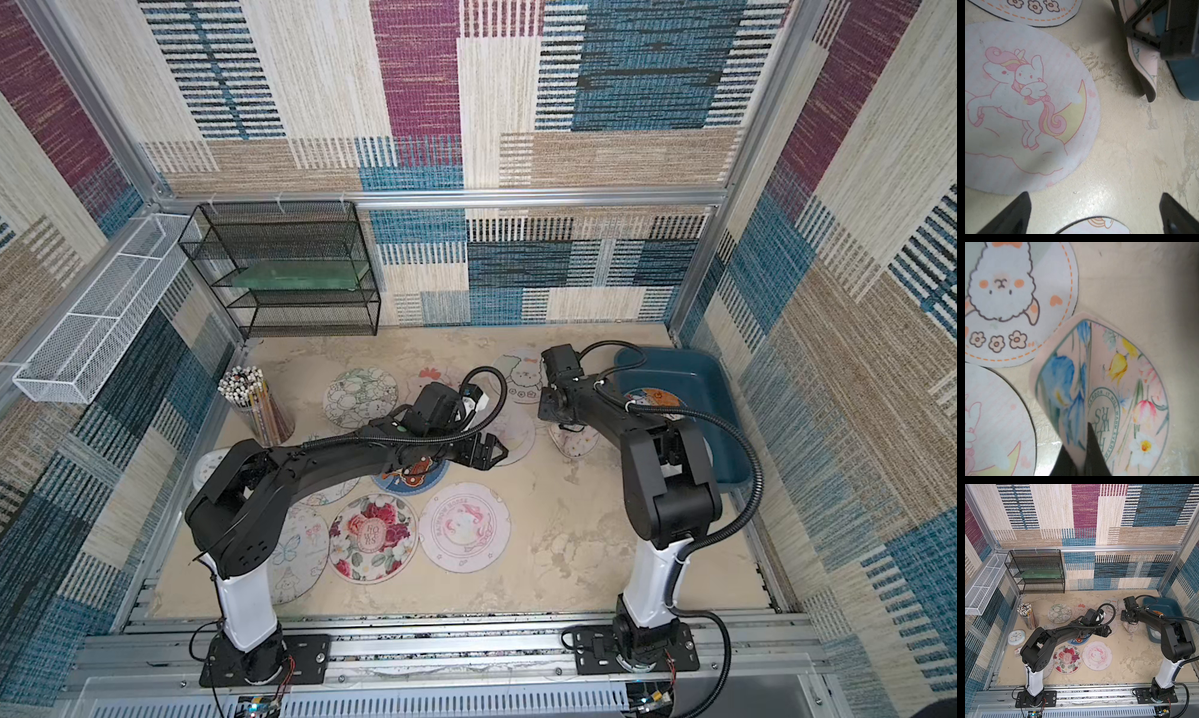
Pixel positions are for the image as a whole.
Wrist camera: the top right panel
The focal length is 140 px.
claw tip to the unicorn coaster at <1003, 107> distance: 123 millimeters.
